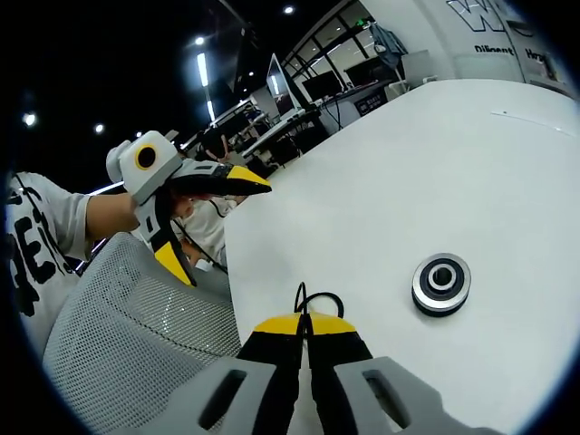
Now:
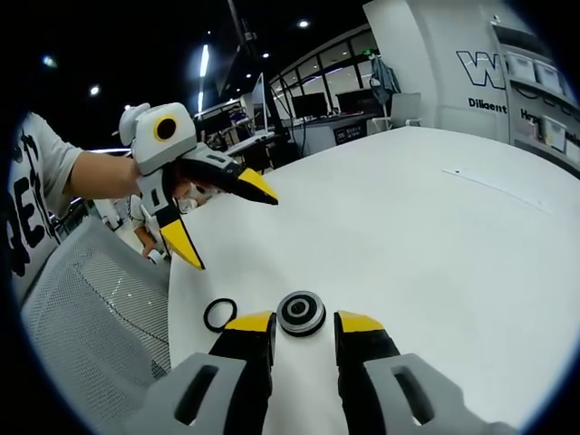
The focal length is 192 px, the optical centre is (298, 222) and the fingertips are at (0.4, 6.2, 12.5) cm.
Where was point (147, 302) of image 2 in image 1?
[201, 312]
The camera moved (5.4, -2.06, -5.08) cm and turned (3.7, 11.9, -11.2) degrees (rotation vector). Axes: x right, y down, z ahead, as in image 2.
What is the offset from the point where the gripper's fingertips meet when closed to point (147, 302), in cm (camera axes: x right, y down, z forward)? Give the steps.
Same point in image 1: (201, 312)
Lens distortion: too large to triangulate
Depth by eye ≈ 19.9 cm
Right of the camera ≈ -22.4 cm
Down from the camera ≈ 11.8 cm
Offset = (right, down, depth) - fingertips = (-22.4, 11.8, 19.9) - (0.4, 6.2, 12.5) = (-22.8, 5.6, 7.4) cm
Is that point where the fingertips would close? no
